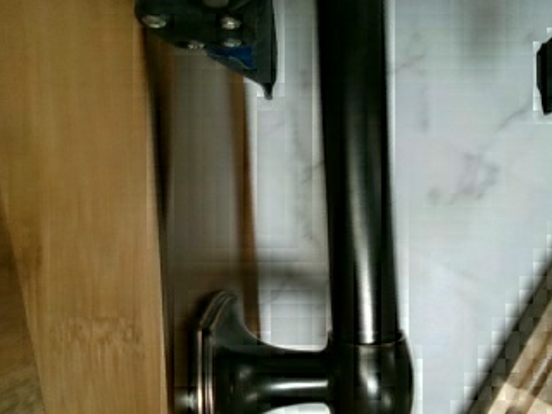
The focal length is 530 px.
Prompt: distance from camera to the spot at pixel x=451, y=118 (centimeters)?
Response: about 23 centimeters

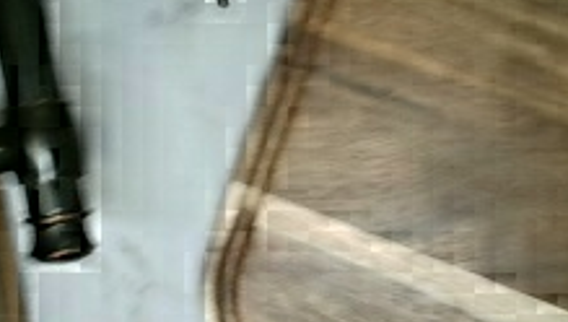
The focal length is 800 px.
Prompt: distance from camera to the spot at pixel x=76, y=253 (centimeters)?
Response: about 28 centimeters

